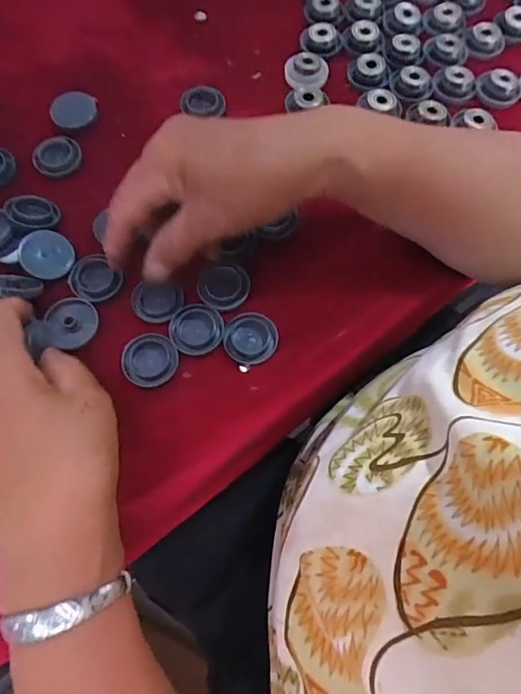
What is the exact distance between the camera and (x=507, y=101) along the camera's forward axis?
0.36 meters

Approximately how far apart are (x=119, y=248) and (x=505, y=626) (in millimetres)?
244

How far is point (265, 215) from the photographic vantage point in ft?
0.82

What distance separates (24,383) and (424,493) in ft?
0.56

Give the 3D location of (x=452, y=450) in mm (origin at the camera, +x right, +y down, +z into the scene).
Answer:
(77, 41, 188)

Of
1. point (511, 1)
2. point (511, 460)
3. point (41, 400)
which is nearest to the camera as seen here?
point (511, 460)

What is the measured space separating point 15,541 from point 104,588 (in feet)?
0.13

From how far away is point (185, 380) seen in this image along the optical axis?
0.29 meters

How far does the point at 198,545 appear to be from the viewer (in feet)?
1.21

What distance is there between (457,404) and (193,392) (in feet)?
0.49

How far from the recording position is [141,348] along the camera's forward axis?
0.947 ft

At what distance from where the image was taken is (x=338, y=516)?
0.21 meters

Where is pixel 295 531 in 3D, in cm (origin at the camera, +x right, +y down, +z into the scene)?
(1.6, 8.5, 21.7)

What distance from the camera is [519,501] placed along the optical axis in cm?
14.6

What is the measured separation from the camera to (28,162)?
1.133 ft

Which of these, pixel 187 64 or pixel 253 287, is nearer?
pixel 253 287

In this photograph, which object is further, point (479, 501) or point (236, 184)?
point (236, 184)

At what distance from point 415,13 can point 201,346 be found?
0.34 metres

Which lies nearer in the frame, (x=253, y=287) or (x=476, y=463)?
(x=476, y=463)

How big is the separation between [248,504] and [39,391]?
230mm

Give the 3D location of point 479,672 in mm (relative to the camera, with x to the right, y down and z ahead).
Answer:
(59, 88, 128)

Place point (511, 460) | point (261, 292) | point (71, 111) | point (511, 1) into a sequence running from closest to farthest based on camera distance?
point (511, 460) → point (261, 292) → point (71, 111) → point (511, 1)

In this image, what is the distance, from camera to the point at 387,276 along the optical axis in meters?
0.31
